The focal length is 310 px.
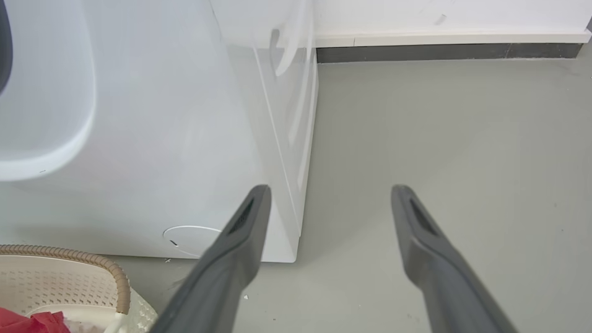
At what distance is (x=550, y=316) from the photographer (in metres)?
0.367

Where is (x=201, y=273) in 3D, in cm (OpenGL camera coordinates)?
(-2.3, -2.6, -7.7)

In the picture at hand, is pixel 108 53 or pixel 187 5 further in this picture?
pixel 108 53

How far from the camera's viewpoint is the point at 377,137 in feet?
2.078

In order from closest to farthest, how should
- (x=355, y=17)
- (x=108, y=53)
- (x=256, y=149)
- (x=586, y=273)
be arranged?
(x=108, y=53) < (x=256, y=149) < (x=586, y=273) < (x=355, y=17)

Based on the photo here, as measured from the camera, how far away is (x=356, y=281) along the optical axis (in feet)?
1.459

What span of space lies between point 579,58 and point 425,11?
43.8 centimetres

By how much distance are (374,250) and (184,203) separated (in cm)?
29.2

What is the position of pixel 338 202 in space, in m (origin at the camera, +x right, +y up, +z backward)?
(0.076, -0.063, -0.544)

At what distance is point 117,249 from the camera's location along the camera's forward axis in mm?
469

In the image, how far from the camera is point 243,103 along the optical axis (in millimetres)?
234

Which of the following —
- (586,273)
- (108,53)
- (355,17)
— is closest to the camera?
(108,53)

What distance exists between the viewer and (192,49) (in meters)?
0.196

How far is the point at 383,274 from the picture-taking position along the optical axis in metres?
0.446

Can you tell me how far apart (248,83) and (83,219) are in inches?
12.11

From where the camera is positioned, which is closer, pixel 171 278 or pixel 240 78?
pixel 240 78

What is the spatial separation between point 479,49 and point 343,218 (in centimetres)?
59.1

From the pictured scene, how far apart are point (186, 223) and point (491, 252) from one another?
1.447ft

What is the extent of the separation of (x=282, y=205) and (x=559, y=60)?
0.843 meters

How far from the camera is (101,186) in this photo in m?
0.333

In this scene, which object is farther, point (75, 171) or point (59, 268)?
point (59, 268)

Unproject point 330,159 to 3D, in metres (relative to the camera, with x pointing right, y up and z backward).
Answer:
(0.071, 0.016, -0.614)

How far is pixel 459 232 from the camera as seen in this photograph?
0.468 m
